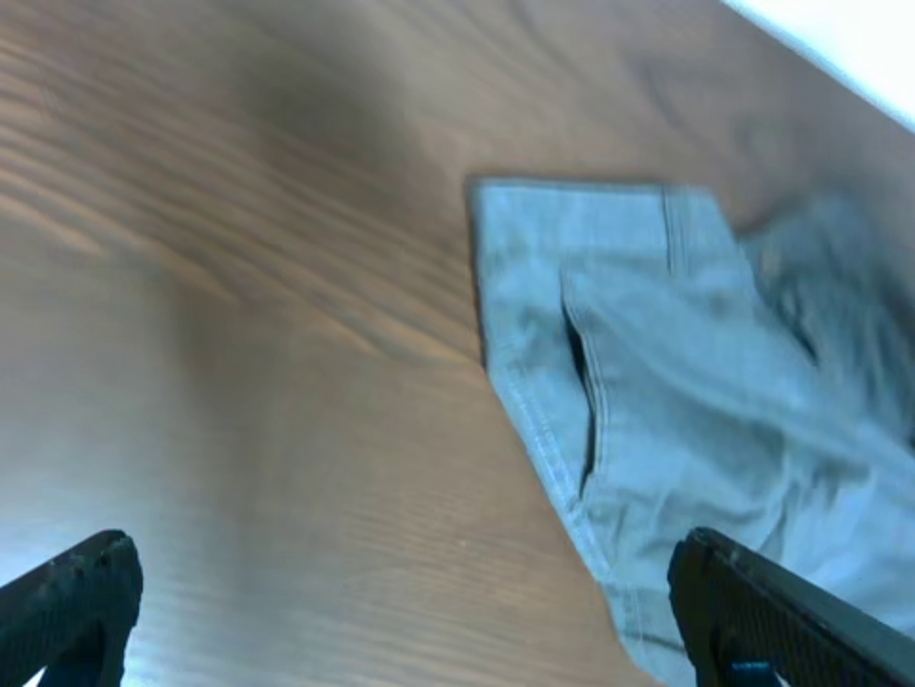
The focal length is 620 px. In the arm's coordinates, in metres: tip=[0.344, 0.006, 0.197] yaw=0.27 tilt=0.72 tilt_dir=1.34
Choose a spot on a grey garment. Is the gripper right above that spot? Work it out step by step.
Grey garment: at (691, 428)
Spot straight below the gripper: (227, 481)
Gap right in the image ≈ 0.270 m
Gap up in the image ≈ 0.029 m
Image right, in the arm's axes = (cos(yaw), sin(yaw)) = (cos(0.27), sin(0.27)) = (0.964, 0.267)
Image up, in the arm's axes = (-sin(yaw), cos(yaw)) = (-0.267, 0.964)
Move = gap right × image right + gap up × image up = 0.270 × (0.964, 0.267) + 0.029 × (-0.267, 0.964) = (0.253, 0.100) m
Target = tip + move = (0.344, 0.006) + (0.253, 0.100) = (0.597, 0.106) m
Length of the move = √(0.253² + 0.100²) = 0.272 m
Lined up (within 0.02 m)? 0.272 ≥ 0.02, so no
